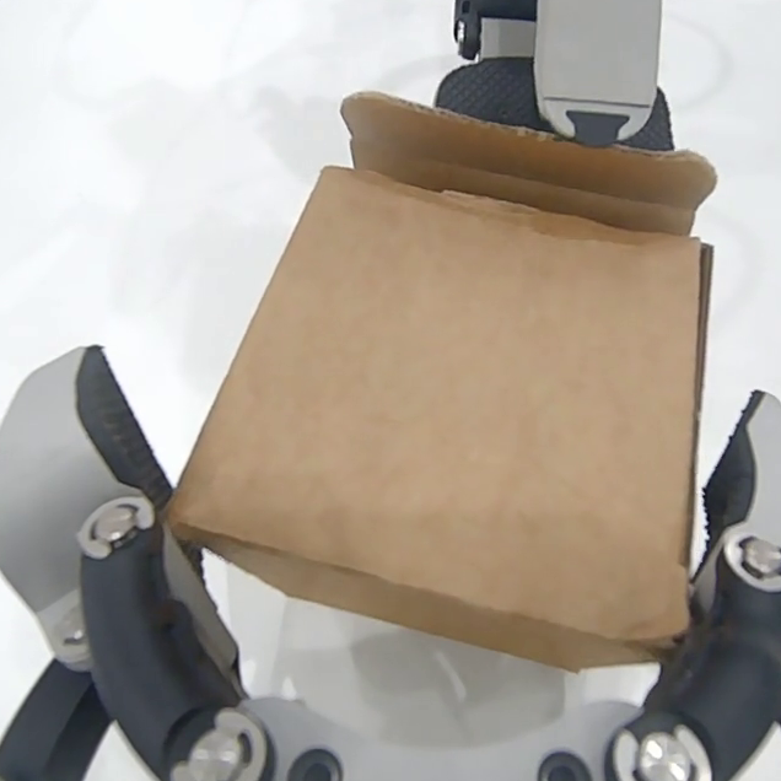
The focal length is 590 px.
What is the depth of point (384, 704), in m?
0.147
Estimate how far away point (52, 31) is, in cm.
28.4
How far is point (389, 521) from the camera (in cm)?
8.9
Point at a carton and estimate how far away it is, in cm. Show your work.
Location: (450, 430)
Endpoints: (243, 339), (696, 424)
Span in the image = sqrt((696 - 243)^2 + (424 - 339)^2) = 461 px
Physical span: about 8.0 cm
Distance from the camera = focal length * physical span / span in the image = 590 * 8.0 / 461 = 10.2 cm
